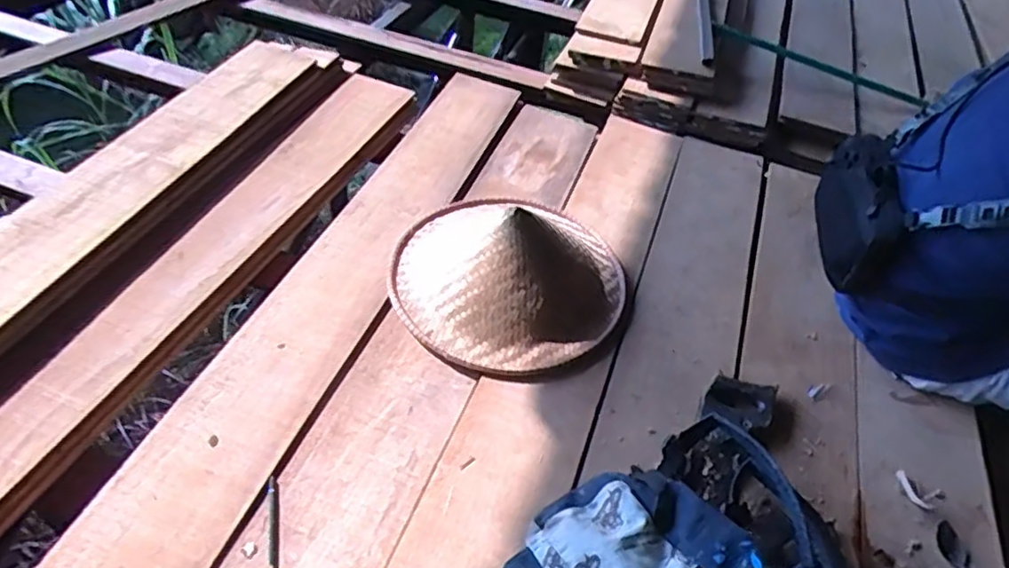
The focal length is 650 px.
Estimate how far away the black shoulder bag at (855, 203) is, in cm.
105.5
